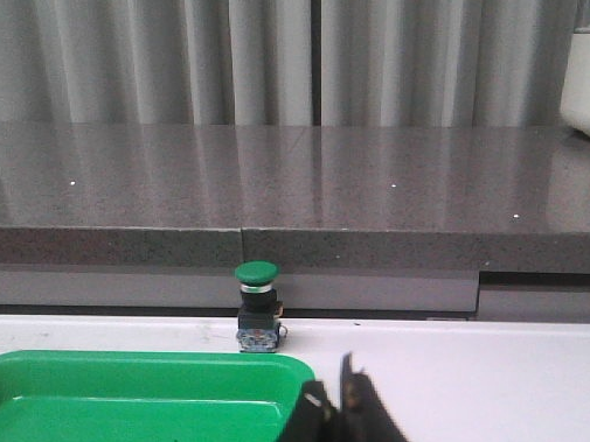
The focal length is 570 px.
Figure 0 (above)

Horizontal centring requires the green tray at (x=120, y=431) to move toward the right.
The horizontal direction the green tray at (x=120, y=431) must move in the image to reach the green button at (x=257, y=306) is right.
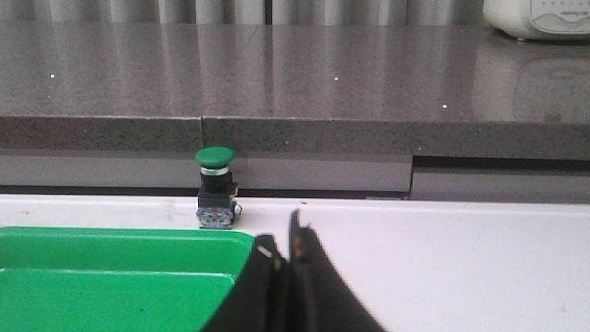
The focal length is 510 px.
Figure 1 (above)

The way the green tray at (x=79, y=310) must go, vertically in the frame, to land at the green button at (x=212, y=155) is up.
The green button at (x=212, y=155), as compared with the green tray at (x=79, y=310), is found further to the right in the image.
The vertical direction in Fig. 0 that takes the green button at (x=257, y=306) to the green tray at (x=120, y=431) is down.
